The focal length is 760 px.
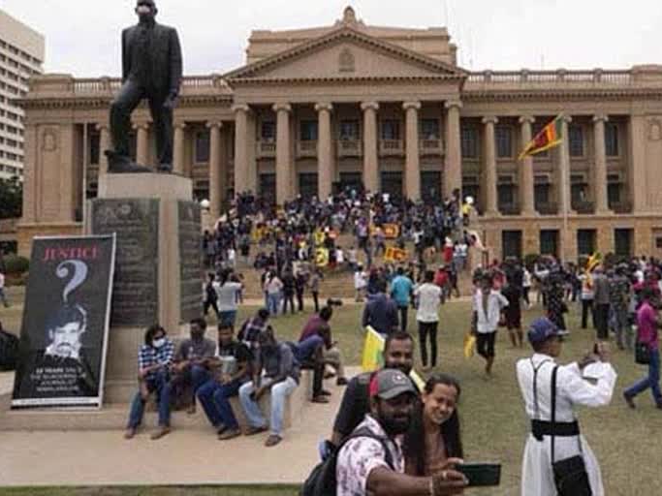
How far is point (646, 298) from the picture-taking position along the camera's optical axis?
11381 millimetres

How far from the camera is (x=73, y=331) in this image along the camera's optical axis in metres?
9.87

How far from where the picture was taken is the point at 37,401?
31.6 ft

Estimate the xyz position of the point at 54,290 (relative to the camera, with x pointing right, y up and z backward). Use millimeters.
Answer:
(-3666, -560, -10090)

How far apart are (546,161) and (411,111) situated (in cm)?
1218

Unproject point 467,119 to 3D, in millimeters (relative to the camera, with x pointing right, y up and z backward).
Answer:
(10389, 9764, -58102)

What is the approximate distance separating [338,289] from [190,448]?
77.9 feet

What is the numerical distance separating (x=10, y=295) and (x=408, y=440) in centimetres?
3600

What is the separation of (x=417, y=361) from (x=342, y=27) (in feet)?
138

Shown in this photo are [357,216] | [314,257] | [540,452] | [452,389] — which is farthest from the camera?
[357,216]

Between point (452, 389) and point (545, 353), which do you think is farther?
point (545, 353)

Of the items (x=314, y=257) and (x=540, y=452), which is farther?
(x=314, y=257)

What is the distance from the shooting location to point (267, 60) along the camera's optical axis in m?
52.9

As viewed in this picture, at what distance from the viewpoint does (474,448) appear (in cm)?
866

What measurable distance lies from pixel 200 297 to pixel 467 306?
16512 mm

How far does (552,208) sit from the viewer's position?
57067 millimetres

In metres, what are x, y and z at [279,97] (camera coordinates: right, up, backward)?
(-3.62, 10.61, -53.66)

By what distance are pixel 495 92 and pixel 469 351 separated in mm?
45890

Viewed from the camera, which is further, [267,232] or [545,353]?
[267,232]

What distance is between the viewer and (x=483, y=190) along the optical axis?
191ft

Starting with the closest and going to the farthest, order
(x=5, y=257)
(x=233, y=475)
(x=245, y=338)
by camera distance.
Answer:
1. (x=233, y=475)
2. (x=245, y=338)
3. (x=5, y=257)

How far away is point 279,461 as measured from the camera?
814 cm

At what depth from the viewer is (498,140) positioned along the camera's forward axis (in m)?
59.3
